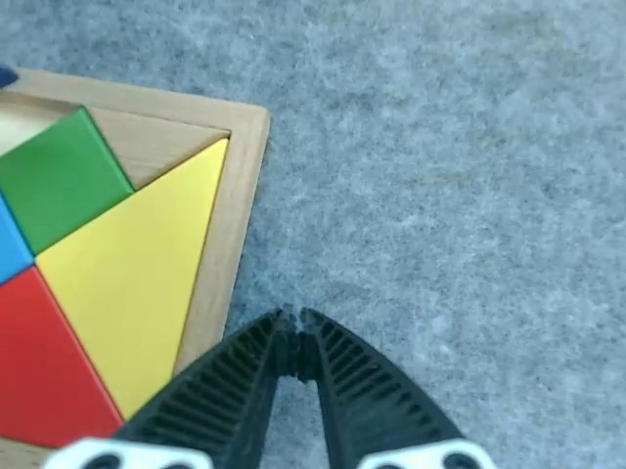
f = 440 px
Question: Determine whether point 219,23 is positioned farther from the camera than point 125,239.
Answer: yes

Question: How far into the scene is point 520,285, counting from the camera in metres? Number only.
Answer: 0.138

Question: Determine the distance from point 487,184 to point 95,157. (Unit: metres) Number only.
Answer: 0.125

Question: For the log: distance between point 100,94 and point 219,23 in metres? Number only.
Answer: 0.048

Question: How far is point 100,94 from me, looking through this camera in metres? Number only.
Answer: 0.143

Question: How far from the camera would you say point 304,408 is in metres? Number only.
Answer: 0.131

